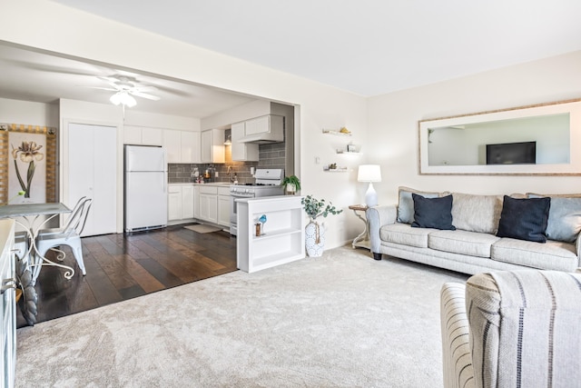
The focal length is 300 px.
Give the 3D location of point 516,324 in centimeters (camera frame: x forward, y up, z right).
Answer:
(64, -28, 48)

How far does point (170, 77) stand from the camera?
9.67 ft

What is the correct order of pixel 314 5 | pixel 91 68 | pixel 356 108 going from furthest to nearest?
1. pixel 356 108
2. pixel 91 68
3. pixel 314 5

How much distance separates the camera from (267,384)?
65.7 inches

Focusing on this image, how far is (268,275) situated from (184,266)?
1.09 meters

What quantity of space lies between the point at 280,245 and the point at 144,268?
1718 mm

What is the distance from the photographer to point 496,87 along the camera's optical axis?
375 centimetres

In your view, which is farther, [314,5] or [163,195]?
[163,195]

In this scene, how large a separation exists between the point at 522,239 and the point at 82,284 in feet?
14.7

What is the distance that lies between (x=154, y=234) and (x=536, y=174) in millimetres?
5862

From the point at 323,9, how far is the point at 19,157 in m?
5.60

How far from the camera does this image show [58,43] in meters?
2.34

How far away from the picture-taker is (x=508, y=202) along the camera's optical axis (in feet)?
10.6

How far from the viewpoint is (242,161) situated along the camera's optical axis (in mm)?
6125

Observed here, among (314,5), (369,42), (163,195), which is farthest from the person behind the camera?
(163,195)

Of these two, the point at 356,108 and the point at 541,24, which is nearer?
the point at 541,24

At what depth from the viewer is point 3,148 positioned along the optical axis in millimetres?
4930

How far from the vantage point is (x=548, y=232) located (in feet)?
9.81

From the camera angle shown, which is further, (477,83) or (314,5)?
(477,83)

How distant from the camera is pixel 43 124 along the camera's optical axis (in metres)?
5.32

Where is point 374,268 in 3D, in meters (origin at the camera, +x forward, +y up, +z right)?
(3.67, -0.90, 1.02)

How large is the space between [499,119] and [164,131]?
5.97m

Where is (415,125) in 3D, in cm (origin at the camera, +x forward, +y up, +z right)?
(454, 102, 188)
